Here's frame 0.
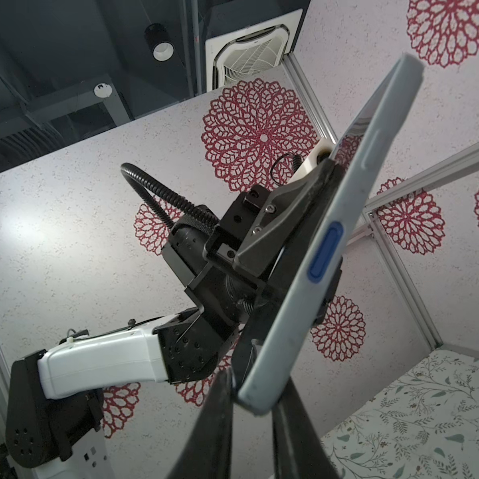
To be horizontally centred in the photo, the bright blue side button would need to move left.
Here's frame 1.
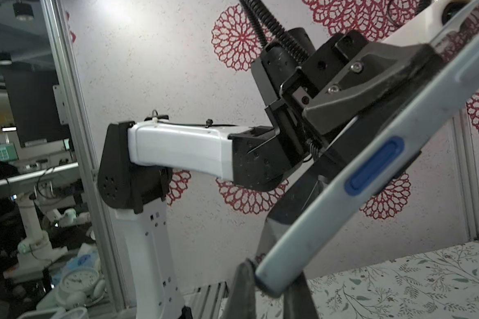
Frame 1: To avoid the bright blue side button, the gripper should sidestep left.
